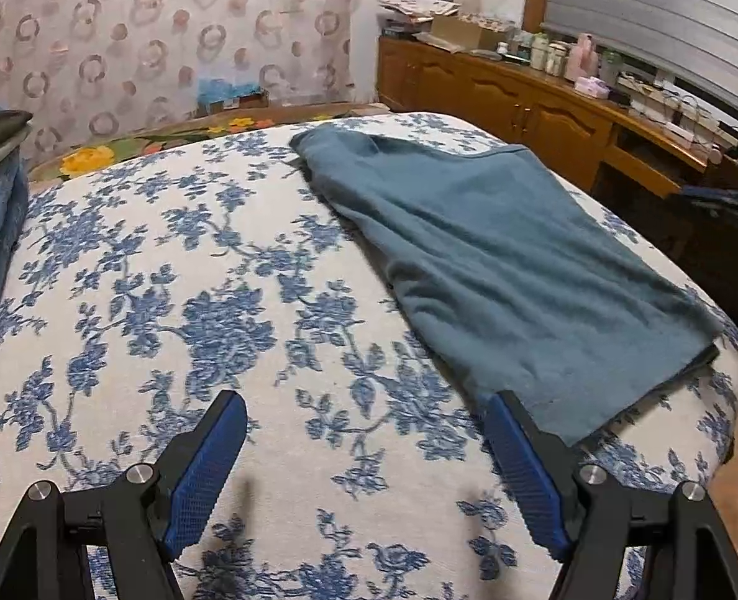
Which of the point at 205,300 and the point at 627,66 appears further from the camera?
the point at 627,66

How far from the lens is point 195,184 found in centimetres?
27.7

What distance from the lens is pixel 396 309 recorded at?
0.20 m

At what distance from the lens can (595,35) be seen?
1221 mm

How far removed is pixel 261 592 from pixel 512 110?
161.9 cm

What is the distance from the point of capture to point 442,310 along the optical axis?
184mm

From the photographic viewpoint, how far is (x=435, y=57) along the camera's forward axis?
1548mm

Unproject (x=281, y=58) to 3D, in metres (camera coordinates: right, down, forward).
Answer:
(-0.437, -1.222, 1.643)

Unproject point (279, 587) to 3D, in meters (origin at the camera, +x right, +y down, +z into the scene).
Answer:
(-0.029, 0.094, 0.098)

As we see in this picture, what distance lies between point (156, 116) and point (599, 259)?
196.9 centimetres

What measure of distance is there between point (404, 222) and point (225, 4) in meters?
1.88

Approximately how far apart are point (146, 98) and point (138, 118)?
110 millimetres

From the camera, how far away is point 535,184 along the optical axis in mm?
300

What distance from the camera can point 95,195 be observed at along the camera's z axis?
0.26 metres

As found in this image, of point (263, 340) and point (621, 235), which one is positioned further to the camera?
point (621, 235)

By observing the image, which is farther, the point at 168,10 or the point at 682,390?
the point at 168,10

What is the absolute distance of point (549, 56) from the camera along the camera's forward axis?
4.404 ft

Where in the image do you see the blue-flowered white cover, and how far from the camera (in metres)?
[189,330], 0.173 metres
